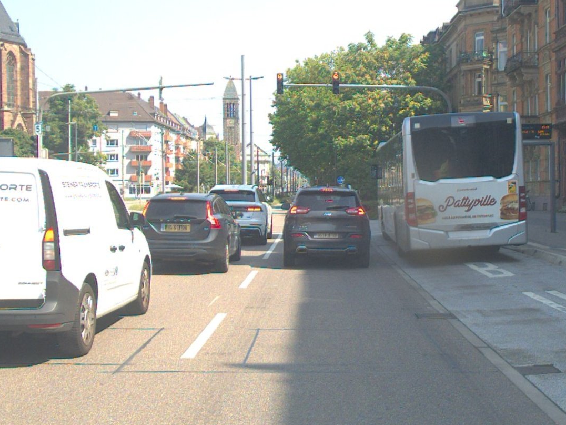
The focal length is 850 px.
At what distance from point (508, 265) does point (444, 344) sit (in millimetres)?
8554

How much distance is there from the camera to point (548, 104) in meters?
48.0

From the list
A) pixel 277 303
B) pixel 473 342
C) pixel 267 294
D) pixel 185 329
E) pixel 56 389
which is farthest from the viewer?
pixel 267 294

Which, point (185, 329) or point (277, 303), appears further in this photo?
point (277, 303)

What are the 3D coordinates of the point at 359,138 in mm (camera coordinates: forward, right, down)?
(72128, 6516, -6022)

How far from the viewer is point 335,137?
77868mm

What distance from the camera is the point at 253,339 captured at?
9.10m

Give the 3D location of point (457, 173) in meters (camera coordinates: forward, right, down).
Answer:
(17.27, 3.59, -0.77)

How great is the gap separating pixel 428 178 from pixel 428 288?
409 cm

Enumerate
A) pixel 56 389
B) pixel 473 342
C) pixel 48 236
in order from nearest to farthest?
pixel 56 389, pixel 48 236, pixel 473 342

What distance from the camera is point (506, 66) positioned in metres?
56.7

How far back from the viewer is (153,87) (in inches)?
1356

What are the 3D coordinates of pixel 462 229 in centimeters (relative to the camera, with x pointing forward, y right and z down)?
(1724, 367, 33)

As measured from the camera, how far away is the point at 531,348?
830cm

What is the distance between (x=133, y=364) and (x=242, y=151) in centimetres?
4853

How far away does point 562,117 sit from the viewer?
40499mm

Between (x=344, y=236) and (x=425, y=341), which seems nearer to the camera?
(x=425, y=341)

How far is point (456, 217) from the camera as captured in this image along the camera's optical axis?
17318 millimetres

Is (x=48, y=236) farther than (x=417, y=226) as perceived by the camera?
No

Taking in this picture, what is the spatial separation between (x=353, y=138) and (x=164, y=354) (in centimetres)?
6601

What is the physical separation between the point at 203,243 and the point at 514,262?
630 centimetres

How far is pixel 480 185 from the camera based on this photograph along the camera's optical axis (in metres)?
17.3

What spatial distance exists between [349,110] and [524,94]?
22.2m
